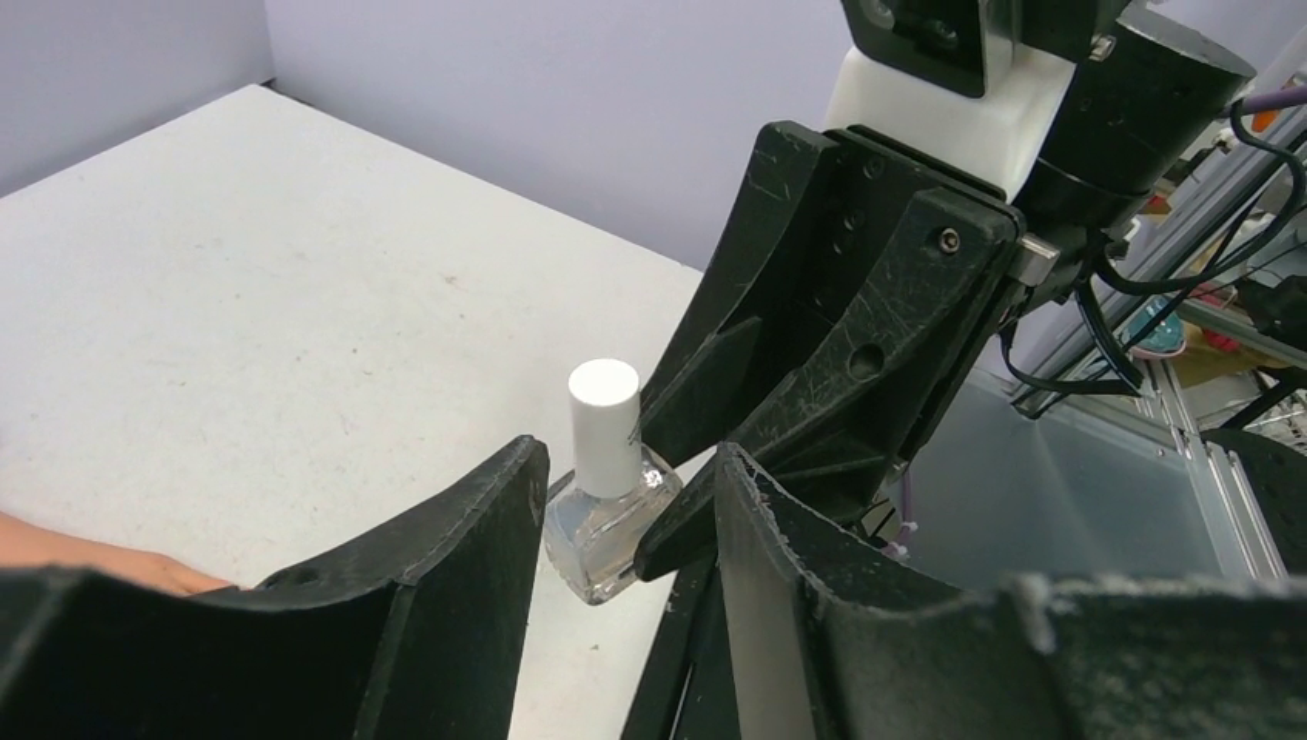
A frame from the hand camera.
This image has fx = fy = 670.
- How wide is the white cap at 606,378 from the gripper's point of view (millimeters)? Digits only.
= 14
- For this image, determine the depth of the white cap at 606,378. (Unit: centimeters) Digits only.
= 14.3
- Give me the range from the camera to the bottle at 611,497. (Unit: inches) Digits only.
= 6.3
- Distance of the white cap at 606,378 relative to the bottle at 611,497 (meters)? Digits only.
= 0.032
